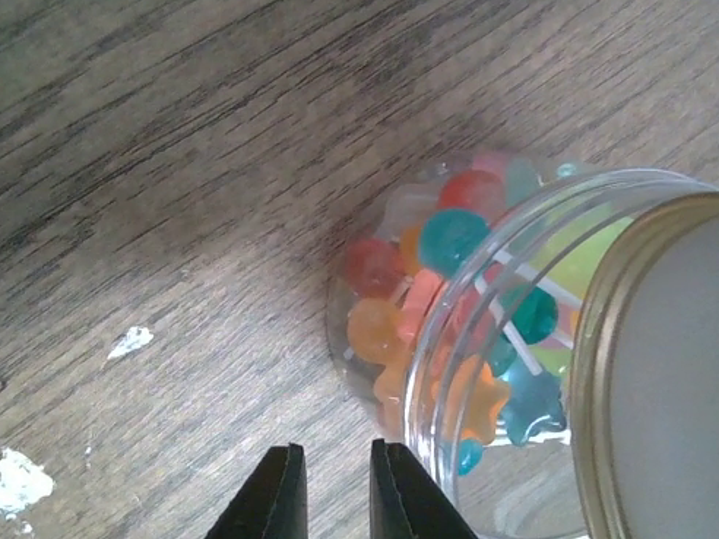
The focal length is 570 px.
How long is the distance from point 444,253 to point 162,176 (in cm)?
6.3

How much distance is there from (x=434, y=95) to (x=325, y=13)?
0.033 m

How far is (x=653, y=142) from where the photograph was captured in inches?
6.68

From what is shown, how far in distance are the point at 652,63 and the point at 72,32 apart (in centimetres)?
14.9

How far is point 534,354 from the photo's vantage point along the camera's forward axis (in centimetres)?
12.1

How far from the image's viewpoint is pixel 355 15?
0.424 feet

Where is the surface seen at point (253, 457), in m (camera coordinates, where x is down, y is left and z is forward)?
(0.049, 0.028, 0.149)

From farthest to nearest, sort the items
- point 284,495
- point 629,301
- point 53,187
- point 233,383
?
point 233,383 > point 53,187 > point 629,301 > point 284,495

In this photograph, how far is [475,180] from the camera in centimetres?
12.6

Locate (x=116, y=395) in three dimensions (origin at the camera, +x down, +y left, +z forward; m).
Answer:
(0.029, 0.057, 0.131)

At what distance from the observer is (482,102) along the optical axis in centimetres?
14.6

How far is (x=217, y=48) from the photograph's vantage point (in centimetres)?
12.0

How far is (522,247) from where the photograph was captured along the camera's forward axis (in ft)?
0.353

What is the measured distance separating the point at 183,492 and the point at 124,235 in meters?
0.068

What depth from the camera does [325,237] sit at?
140 millimetres

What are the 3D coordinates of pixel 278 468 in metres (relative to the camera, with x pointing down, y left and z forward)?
(0.028, 0.011, 0.080)

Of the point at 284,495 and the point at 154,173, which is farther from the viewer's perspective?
the point at 154,173

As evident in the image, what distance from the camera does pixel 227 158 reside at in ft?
0.417

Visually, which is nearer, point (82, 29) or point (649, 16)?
point (82, 29)

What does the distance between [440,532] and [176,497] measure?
0.335 ft

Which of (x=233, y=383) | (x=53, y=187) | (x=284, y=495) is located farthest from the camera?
(x=233, y=383)

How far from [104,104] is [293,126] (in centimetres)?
4.0
